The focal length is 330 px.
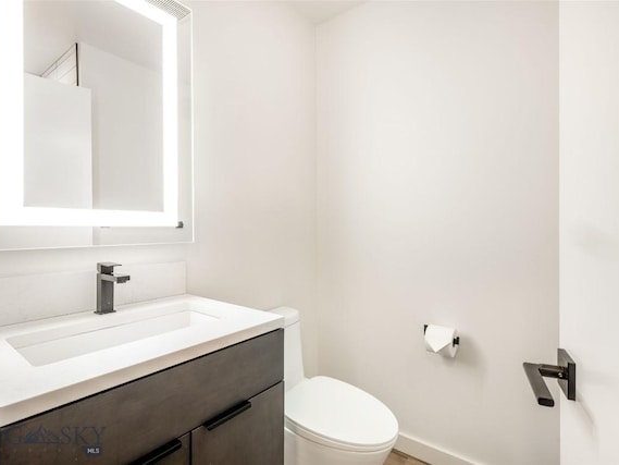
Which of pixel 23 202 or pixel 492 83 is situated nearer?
pixel 23 202

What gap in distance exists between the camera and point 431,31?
5.50 feet

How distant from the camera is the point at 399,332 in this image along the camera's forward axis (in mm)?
1820

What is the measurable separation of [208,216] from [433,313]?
47.8 inches

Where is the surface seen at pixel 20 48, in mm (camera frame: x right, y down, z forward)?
(-893, -569, 1068)

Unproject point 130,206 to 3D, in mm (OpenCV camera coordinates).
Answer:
(-702, -103, 1339)

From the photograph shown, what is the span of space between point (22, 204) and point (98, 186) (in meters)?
0.23

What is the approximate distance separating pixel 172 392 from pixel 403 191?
4.66 feet

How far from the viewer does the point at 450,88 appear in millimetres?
1620

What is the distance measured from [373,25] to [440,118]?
0.70 meters

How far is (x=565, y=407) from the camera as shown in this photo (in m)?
0.73

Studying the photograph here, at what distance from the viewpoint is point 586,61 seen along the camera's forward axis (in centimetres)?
64

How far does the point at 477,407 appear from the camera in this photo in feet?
5.16

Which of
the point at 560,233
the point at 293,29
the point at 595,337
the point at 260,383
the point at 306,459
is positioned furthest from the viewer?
the point at 293,29

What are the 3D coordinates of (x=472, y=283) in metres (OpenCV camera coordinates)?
(0.79, 0.25, 1.58)

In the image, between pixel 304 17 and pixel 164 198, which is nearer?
pixel 164 198

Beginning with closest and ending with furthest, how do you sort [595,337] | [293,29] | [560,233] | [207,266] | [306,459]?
[595,337] → [560,233] → [306,459] → [207,266] → [293,29]

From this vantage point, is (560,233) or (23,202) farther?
(23,202)

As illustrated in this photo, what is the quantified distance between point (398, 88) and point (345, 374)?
1695mm

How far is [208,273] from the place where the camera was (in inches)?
61.0

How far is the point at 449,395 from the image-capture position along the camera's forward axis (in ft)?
5.43

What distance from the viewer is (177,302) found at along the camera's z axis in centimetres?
131

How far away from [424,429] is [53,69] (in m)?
2.23
